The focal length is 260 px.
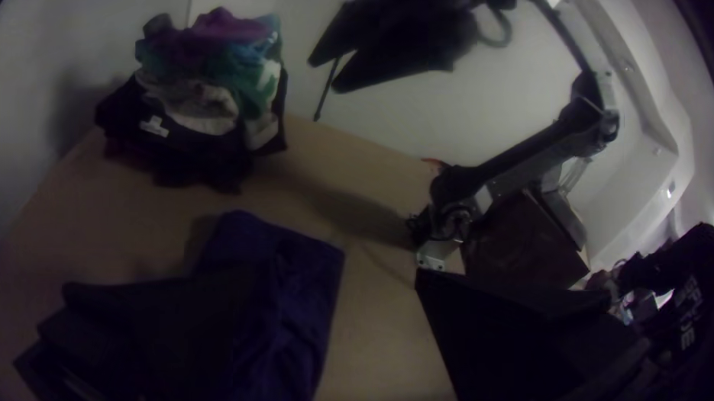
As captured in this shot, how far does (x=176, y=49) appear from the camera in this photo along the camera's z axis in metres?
0.230

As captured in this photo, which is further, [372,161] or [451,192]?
[372,161]

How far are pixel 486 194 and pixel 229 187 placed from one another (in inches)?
14.17

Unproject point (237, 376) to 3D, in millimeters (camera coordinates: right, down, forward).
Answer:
(-107, 162, 184)

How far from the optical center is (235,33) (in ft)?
0.963

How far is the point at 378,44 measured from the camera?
0.158 meters

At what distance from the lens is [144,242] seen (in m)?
0.244

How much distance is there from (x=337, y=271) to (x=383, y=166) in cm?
29.4

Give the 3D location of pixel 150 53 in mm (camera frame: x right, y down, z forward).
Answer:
(-272, -203, 230)

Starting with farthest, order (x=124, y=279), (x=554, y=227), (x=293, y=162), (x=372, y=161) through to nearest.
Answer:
1. (x=554, y=227)
2. (x=372, y=161)
3. (x=293, y=162)
4. (x=124, y=279)

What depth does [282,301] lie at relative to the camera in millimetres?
250

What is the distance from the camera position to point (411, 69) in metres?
0.160

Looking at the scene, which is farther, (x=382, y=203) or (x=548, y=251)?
(x=548, y=251)

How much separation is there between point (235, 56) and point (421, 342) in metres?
0.459

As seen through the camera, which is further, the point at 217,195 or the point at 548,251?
the point at 548,251

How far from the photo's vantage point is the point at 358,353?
26.9 cm

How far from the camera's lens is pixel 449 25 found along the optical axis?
145mm

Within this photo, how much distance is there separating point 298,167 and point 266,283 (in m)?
0.240

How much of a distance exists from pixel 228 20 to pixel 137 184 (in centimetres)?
29.4

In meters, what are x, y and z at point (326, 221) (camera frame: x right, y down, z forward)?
(-0.045, 0.031, 0.388)

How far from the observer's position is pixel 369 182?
0.492 meters

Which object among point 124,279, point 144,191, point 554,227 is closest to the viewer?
point 124,279

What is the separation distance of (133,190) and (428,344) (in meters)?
0.472
